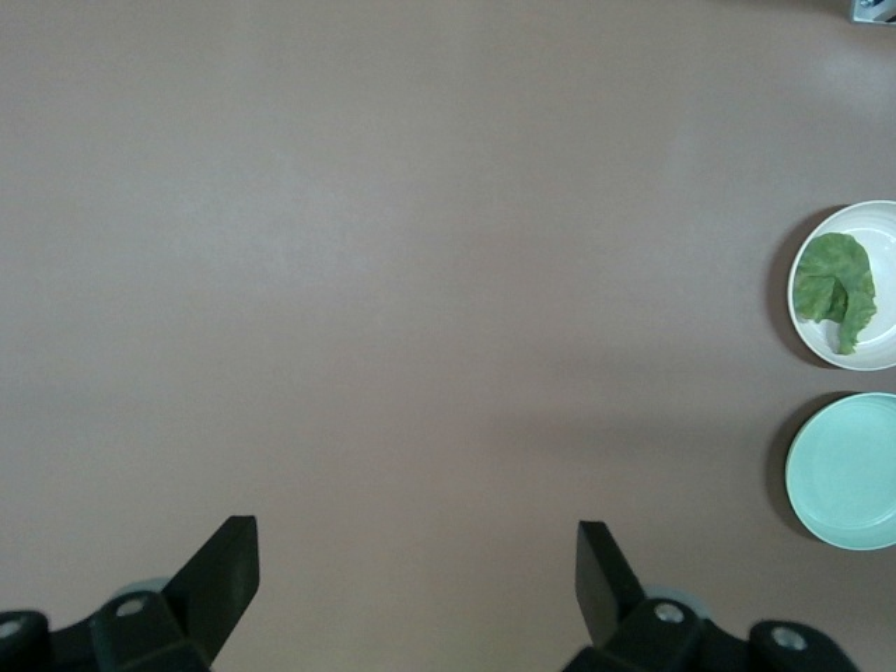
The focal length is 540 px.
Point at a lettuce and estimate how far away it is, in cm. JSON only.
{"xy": [837, 289], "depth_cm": 62.9}
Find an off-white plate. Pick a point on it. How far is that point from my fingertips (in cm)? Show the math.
Where the fingertips would meet: at (418, 547), depth: about 16.4 cm
Off-white plate: at (857, 213), depth: about 62.8 cm
Forward = object depth - fingertip depth = 62.8 - 16.4 = 46.4 cm
Right of the fingertips: about 48.3 cm
Down from the fingertips: about -21.2 cm
Total distance = sqrt(forward^2 + right^2 + down^2) = sqrt(46.4^2 + 48.3^2 + (-21.2)^2) = 70.3 cm
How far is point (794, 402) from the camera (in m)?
0.67
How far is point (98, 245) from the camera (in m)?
0.64
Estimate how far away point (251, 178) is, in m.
0.63
